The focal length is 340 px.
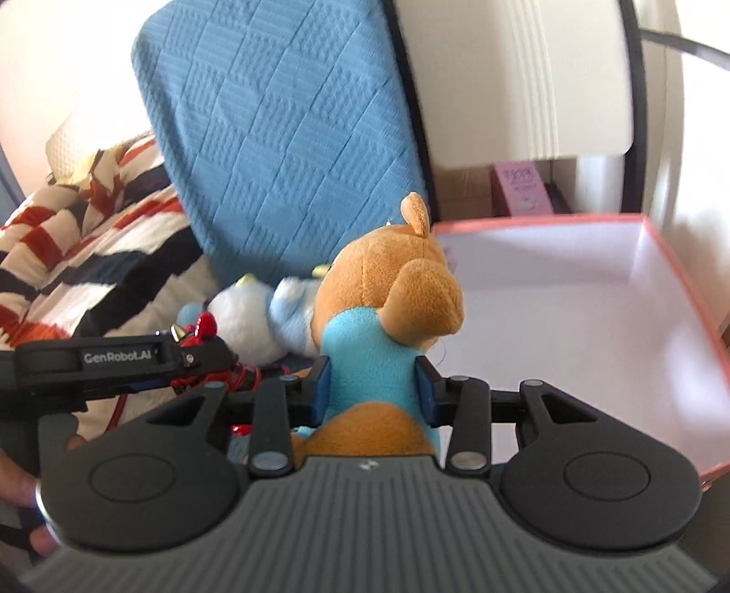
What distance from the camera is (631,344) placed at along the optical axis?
32.1 centimetres

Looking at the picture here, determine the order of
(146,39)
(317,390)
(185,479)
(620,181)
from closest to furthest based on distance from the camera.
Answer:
(185,479) → (317,390) → (146,39) → (620,181)

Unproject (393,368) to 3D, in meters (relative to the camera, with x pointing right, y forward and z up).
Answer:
(0.008, 0.118, -0.031)

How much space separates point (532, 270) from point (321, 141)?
0.317 m

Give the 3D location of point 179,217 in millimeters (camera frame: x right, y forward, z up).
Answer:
(-353, 546, 120)

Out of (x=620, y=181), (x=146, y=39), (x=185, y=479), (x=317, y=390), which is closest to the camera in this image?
(x=185, y=479)

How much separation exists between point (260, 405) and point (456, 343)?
36.0cm

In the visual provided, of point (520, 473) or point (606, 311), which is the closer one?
point (520, 473)

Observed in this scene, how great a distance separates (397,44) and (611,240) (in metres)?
0.359

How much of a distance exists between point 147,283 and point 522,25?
2.022 ft

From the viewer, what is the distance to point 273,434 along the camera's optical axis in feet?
0.212

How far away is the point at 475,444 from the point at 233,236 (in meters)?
0.480

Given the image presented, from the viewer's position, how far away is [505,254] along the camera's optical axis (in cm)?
41.6

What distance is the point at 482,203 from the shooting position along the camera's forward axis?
0.868 m

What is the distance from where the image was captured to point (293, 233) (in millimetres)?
452

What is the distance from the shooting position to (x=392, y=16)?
285mm

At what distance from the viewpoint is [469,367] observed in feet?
1.233

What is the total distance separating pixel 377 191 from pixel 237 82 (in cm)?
22.0

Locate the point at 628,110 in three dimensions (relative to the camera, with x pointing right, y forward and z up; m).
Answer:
(0.334, 0.298, 0.223)

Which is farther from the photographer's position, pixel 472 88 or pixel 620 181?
pixel 620 181

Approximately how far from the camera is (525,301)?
0.425 m

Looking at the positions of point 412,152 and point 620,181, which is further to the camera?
point 620,181

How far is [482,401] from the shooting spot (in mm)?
80
